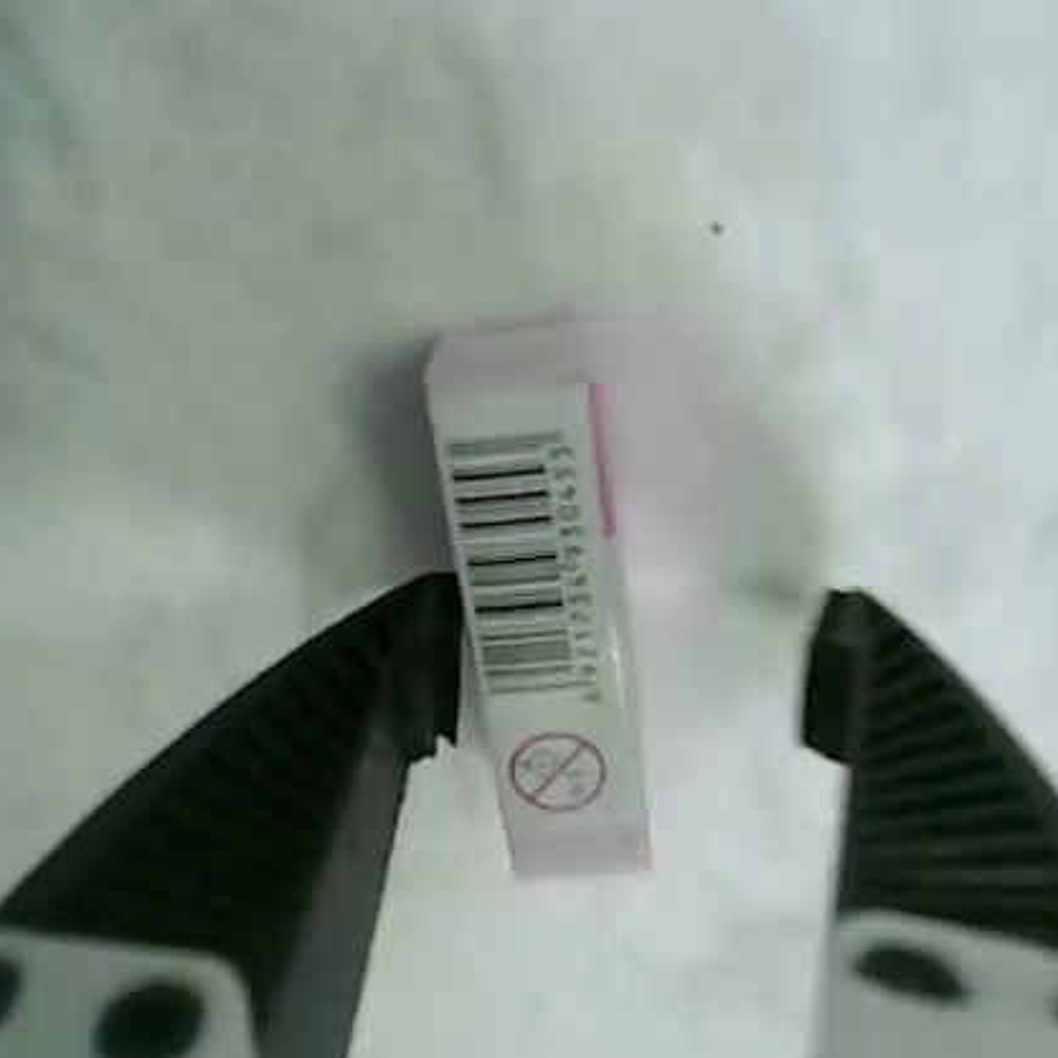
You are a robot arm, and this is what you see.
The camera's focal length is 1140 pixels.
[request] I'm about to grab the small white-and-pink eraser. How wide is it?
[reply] 1.7 centimetres.
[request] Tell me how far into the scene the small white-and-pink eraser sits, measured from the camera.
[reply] 12.4 centimetres.
